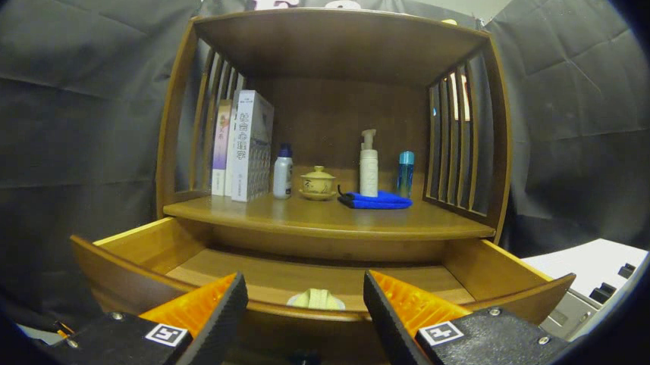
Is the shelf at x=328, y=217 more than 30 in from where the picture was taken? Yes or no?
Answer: No
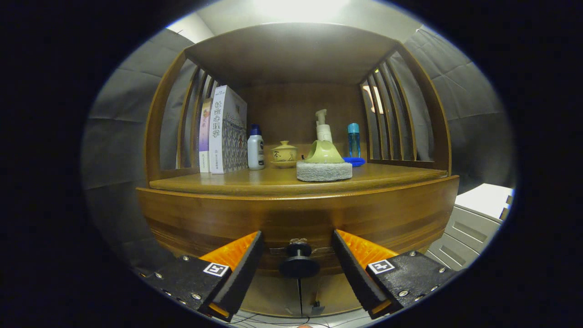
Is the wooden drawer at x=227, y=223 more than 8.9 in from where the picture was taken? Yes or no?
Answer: No
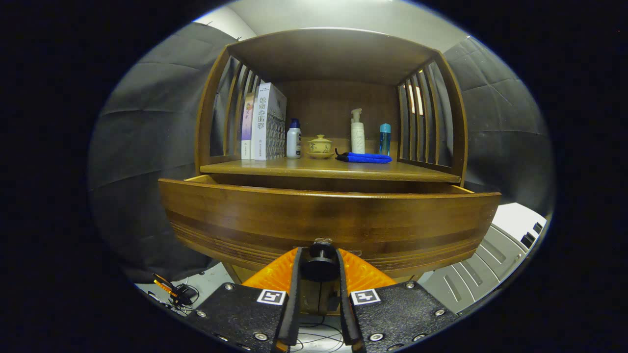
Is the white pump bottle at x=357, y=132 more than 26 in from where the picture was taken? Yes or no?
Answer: No
